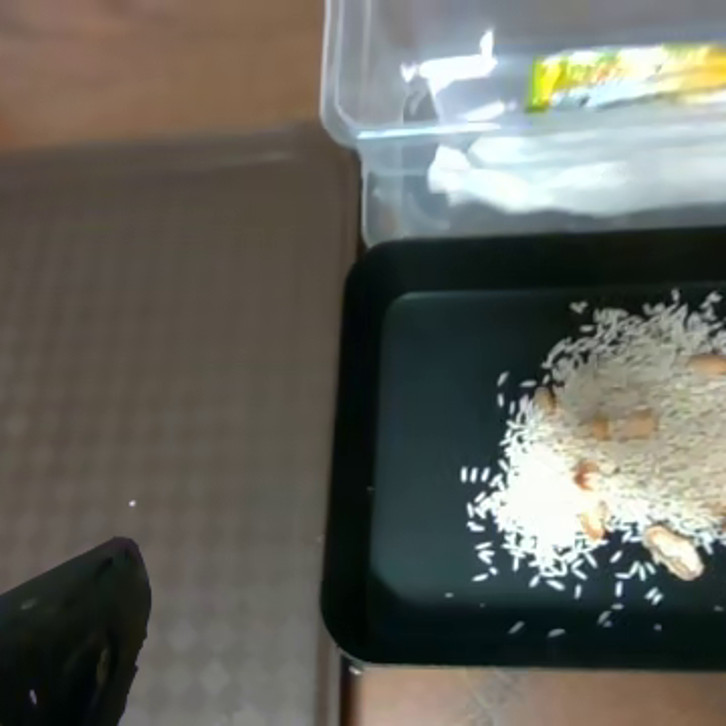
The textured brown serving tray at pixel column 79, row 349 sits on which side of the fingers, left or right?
Confirmed: left.
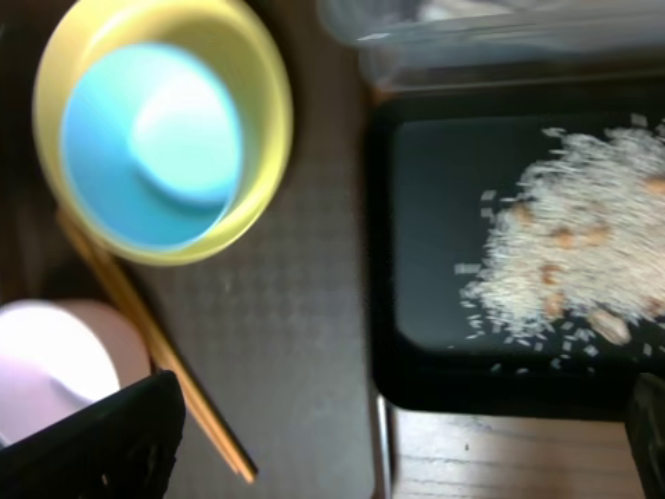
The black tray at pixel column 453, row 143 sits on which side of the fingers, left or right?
Confirmed: right.
